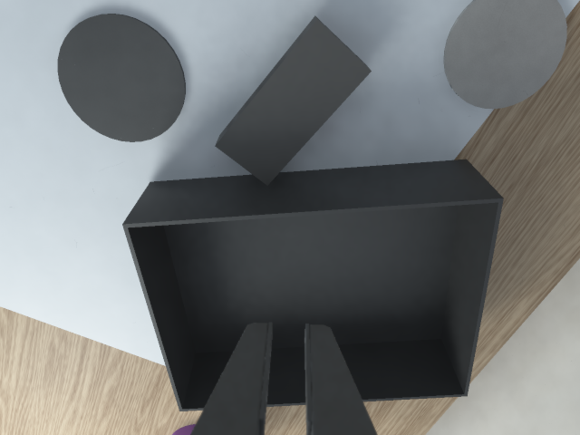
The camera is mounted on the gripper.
is the bin at <321, 274> nearer to camera compared to the block at <293, 101>
(yes/no)
=> No
What's the straight distance from the bin at <321, 274> over to the spot at <517, 160>? Report lengths in millimetres. Reply in plain English.
=> I'd say 208 millimetres.
What's the range from the camera to the coaster at <121, 77>? Report lengths in millimetres. Reply in plain English.
=> 346 millimetres from the camera.
In this image, which is closer: the spot at <169, 163> or the spot at <52, 415>? Reply in plain English.
=> Pretty sure it's the spot at <169, 163>.
Estimate the camera's range to the spot at <517, 160>. Report lengths in millimetres. Reply in plain English.
=> Around 386 millimetres.
Say which is nearer to the lens: the spot at <416, 230> or the spot at <97, 112>. Reply in plain English.
=> That would be the spot at <97, 112>.
Estimate how far the coaster at <121, 77> lies from the block at <293, 101> in the physical scene. Report lengths in millimetres. Reply in plain English.
=> 138 millimetres
